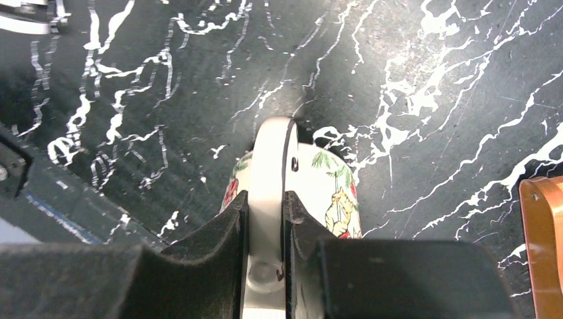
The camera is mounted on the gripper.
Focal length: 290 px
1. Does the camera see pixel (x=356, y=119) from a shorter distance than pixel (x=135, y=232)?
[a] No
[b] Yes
[b]
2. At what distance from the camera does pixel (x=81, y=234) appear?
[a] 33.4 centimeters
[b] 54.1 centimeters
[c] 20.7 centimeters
[a]
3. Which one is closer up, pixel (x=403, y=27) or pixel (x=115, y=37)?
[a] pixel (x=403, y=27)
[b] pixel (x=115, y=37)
[a]
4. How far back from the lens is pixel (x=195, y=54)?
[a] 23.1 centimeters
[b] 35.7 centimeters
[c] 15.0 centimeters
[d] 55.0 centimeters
[a]
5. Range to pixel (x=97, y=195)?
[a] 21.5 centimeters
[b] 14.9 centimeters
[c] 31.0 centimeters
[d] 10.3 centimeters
[c]
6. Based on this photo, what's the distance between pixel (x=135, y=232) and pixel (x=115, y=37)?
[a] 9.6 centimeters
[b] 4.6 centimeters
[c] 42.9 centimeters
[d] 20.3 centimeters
[d]
